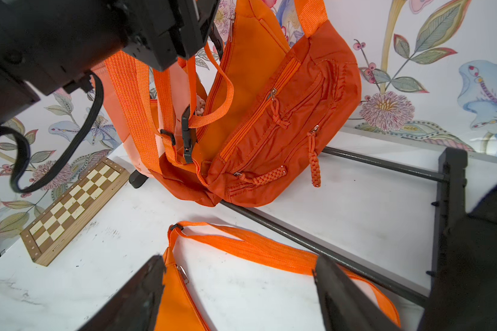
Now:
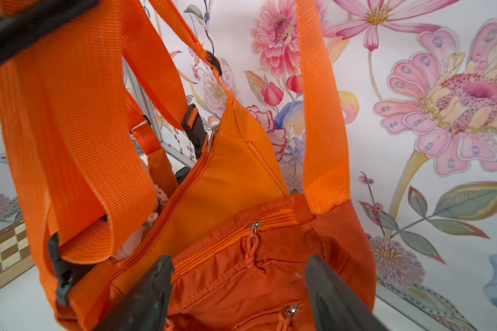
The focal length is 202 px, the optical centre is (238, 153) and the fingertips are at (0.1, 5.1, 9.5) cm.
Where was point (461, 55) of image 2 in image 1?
out of view
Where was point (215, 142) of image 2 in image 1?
[234, 30]
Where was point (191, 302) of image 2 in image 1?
[250, 158]
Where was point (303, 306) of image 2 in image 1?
[322, 121]
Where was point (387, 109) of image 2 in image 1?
out of view
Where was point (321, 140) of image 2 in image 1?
out of view
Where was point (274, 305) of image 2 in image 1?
[303, 136]
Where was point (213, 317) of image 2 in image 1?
[267, 166]
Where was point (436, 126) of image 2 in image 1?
out of view
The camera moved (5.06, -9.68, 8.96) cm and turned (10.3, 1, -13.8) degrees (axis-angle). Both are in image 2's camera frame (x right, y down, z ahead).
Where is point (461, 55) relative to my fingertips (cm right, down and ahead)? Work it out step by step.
Match in image 1: out of view, so can't triangulate
Estimated depth ≈ 19.1 cm
Right of the camera ≈ 21.2 cm
Down from the camera ≈ -8.7 cm
From the fingertips = (right, down, depth) − fingertips = (21.2, -8.7, 19.1) − (0.1, 5.1, 9.5) = (21.1, -13.8, 9.6) cm
Between the fingers? no
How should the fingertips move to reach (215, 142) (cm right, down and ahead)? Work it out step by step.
Match in image 1: (234, 30)
Lens distortion: small, but non-square pixels can throw off triangulation
Estimated depth ≈ 22.2 cm
Right of the camera = (x − centre x) × depth ÷ focal length = (215 − 238) × 22.2 ÷ 202 = -2.5 cm
Down from the camera = (y − centre y) × depth ÷ focal length = (142 − 153) × 22.2 ÷ 202 = -1.2 cm
From the fingertips = (right, down, depth) − fingertips = (-2.5, -1.2, 22.2) − (0.1, 5.1, 9.5) = (-2.6, -6.3, 12.7) cm
Between the fingers? no
